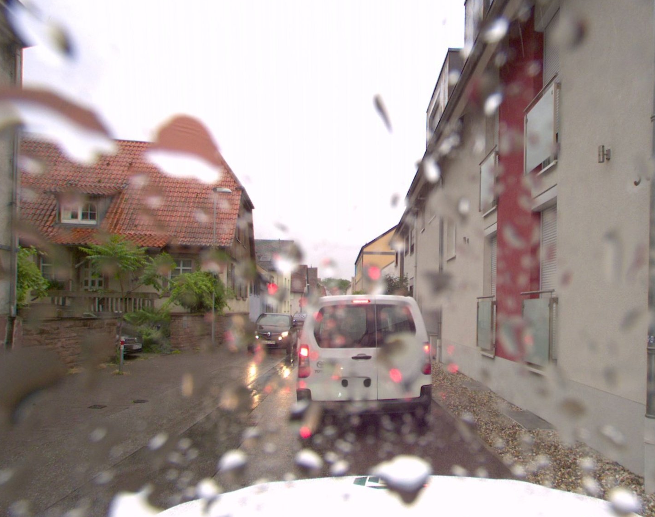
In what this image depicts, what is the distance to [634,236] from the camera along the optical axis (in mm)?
4003

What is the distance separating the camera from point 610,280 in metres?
4.35

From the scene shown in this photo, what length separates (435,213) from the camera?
1644cm

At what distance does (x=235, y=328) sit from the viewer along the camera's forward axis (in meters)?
23.2

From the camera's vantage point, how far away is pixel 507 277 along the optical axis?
7581 millimetres

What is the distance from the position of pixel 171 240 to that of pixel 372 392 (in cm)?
1620

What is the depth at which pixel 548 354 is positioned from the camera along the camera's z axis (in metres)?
6.08

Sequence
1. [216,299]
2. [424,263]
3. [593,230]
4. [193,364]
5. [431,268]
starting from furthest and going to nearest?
[216,299] > [424,263] > [431,268] > [193,364] > [593,230]

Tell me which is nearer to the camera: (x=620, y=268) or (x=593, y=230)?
(x=620, y=268)

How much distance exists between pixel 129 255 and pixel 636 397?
12.9 metres

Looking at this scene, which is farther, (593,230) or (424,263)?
(424,263)

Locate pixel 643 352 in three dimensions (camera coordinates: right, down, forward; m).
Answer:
(2.86, 0.83, 3.61)

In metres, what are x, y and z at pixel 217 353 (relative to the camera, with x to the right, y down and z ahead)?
(-3.82, 3.41, 16.30)

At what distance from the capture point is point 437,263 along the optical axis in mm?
14713

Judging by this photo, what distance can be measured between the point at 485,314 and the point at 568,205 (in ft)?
12.0

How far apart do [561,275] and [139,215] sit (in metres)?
19.4

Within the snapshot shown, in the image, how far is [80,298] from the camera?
60.3 ft

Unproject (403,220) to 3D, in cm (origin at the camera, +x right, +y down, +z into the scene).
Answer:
(409, -192, 2297)

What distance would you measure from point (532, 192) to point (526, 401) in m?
3.20

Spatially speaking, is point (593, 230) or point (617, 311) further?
point (593, 230)

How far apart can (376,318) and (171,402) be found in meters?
4.16

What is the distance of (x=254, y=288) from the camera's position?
34162 millimetres

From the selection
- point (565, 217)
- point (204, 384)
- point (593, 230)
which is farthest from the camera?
point (204, 384)
